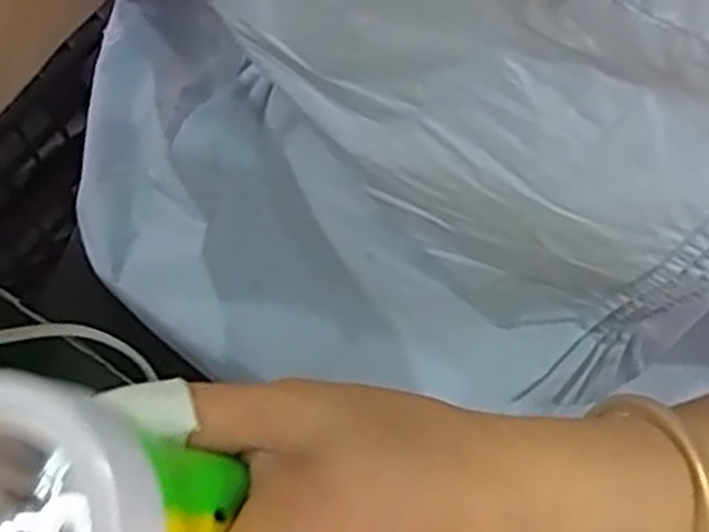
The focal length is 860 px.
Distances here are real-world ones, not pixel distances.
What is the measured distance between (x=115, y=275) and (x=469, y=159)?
21.7 cm

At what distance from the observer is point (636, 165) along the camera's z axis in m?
0.238

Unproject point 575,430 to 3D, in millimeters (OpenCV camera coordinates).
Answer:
(60, 46, 238)

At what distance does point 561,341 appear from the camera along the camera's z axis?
0.361 metres

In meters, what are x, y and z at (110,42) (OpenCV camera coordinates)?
(-0.122, -0.109, 0.435)

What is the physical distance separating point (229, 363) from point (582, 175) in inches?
8.28

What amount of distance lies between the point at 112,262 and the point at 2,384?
0.291 m

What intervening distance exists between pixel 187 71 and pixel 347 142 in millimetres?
176

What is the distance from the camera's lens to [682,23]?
0.196 meters

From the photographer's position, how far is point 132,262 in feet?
1.386

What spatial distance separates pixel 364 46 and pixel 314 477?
4.98 inches

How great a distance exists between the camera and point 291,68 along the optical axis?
287 mm

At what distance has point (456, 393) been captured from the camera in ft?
1.287

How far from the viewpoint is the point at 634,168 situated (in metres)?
0.239

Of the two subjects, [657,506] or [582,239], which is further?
[582,239]

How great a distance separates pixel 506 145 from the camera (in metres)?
0.257

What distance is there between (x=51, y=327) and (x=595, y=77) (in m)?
0.198

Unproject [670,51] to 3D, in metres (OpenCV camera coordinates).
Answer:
(0.070, -0.047, 0.204)

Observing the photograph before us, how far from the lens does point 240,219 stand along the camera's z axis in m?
0.415
